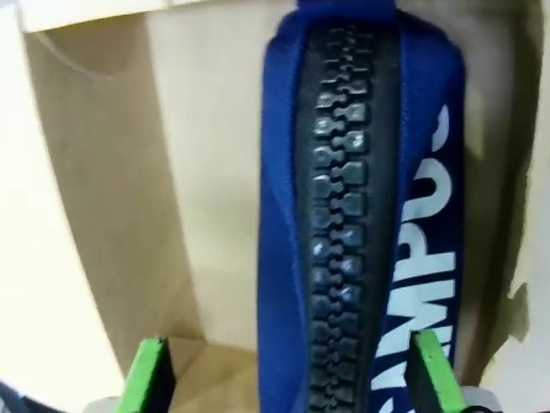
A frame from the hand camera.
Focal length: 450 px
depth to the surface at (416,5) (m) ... 0.176
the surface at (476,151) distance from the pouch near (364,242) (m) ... 0.109
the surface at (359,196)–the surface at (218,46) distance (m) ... 0.136
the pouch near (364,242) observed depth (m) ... 0.117
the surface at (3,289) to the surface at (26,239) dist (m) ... 0.056
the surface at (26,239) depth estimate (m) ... 0.201
